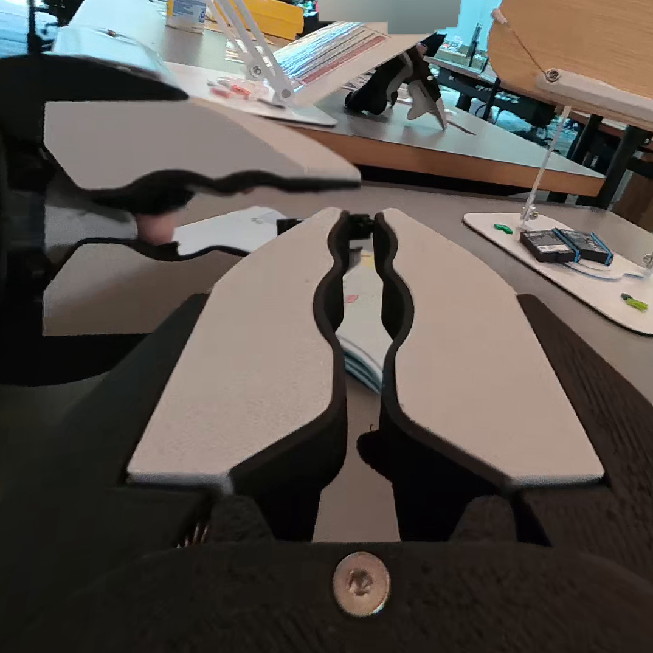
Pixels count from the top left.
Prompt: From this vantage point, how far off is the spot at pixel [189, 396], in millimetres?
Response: About 80 mm from the camera.

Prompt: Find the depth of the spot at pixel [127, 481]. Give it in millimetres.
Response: That's 70 mm.

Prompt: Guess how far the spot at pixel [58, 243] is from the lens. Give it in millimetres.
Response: Maybe 160 mm.

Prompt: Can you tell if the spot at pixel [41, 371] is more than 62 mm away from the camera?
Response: Yes

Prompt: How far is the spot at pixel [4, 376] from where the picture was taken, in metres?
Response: I'd say 0.150 m.

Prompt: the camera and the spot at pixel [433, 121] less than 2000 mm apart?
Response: Yes

